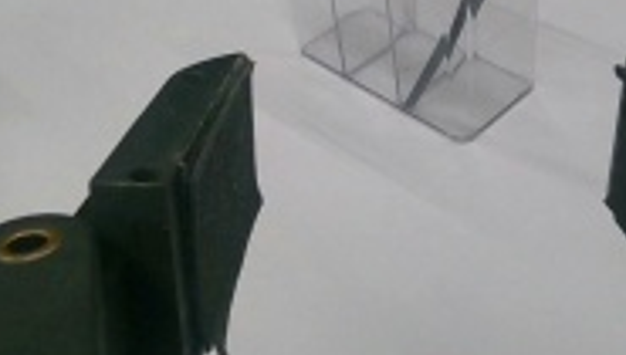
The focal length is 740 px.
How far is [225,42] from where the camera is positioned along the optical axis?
0.447 m

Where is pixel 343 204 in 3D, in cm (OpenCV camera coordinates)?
(1.5, 1.2, 33.9)

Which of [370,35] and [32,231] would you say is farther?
[370,35]

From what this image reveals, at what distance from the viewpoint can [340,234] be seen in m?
0.327

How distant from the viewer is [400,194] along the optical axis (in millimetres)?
337

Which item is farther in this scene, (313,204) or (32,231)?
(313,204)

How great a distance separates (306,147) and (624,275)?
0.160m

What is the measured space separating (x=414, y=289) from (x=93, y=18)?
0.995 feet

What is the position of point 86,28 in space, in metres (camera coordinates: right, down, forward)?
(-0.145, -0.097, 0.481)

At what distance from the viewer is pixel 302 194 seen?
0.348 metres

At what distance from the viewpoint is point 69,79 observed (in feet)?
1.454

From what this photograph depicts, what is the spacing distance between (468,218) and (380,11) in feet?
0.336

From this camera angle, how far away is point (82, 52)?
1.517 ft

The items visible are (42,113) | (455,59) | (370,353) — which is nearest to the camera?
(370,353)

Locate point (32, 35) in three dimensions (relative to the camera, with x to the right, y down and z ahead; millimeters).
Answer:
(-180, -92, 484)

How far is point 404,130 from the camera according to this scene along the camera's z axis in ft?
1.197

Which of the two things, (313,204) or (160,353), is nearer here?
(160,353)

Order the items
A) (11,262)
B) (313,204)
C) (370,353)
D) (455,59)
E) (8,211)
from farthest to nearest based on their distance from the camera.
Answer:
(8,211) > (313,204) > (455,59) > (370,353) > (11,262)

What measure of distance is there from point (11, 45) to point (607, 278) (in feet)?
1.257

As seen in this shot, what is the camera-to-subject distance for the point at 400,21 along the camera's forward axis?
0.328 m

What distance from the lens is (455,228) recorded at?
31.7 cm

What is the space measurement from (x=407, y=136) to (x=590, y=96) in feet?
0.313

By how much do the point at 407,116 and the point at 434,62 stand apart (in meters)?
0.052
